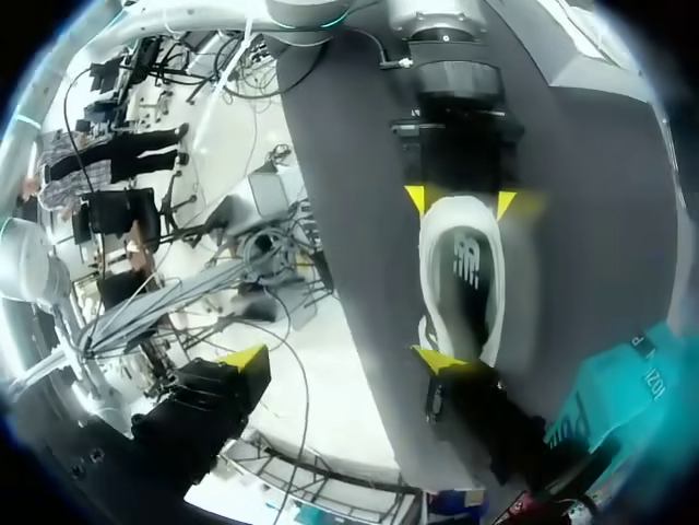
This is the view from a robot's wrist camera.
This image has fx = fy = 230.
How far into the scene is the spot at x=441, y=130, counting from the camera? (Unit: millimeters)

177 millimeters

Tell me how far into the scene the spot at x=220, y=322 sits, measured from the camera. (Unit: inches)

43.6 inches

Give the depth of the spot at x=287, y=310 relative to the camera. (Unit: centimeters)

100.1 centimeters

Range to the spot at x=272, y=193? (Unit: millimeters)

1016 millimeters

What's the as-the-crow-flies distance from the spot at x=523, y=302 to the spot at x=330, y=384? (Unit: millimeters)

1651 millimeters

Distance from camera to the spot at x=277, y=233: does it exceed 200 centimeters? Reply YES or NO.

NO

